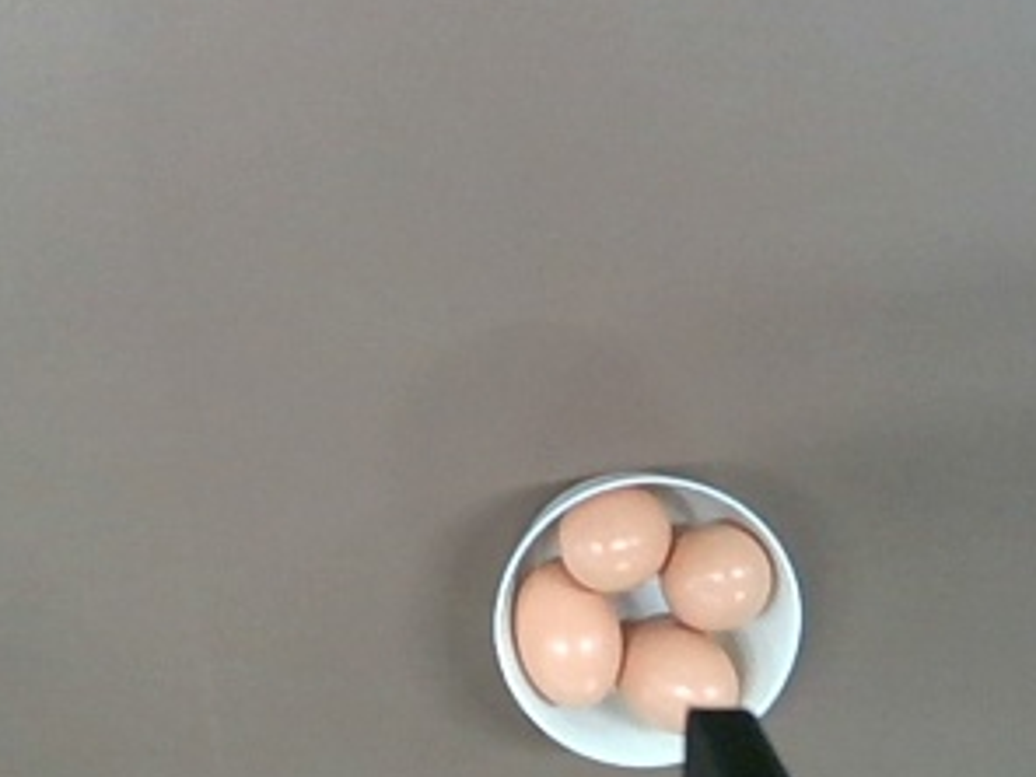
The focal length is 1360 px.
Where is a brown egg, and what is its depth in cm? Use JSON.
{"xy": [614, 537], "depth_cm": 51.2}
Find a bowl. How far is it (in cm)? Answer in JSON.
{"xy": [607, 729], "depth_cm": 53.2}
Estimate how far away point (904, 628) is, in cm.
56.4
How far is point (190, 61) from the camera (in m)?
0.537
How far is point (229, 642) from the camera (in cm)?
57.1
